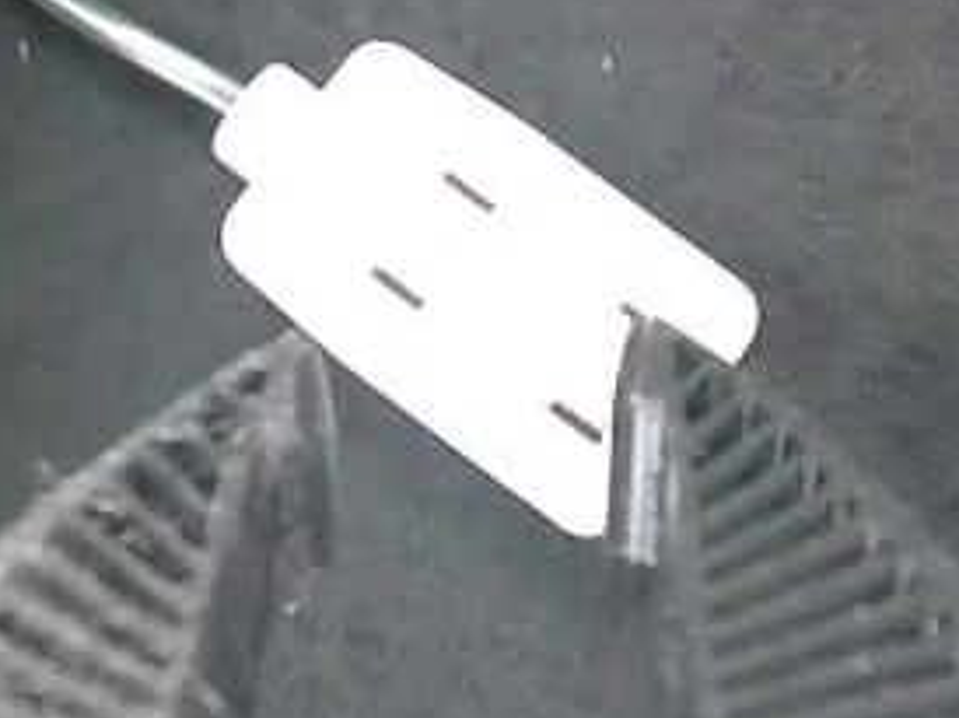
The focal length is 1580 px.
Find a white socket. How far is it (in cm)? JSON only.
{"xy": [460, 257], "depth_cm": 16.1}
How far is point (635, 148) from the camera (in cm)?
17.8
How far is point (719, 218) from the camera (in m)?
0.177
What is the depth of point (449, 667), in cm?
16.9
